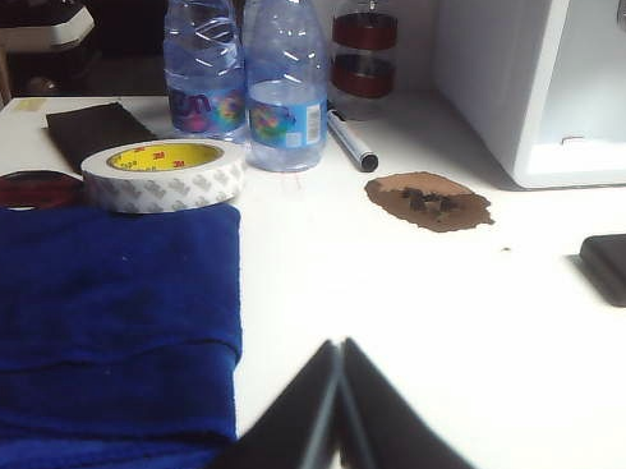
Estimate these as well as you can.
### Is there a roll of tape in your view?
Yes, there is a roll of tape on the table.

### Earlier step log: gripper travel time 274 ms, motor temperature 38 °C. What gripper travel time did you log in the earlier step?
The logged gripper travel time was 274 ms.

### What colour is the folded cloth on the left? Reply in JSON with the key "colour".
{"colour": "blue"}

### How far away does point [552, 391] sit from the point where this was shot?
About 12.0 inches from the camera.

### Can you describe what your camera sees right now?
I see a white surface with a folded cloth, a roll of tape, plastic bottles, a marker and a brown patch with small dark bits on it, with my gripper at the bottom of the view.

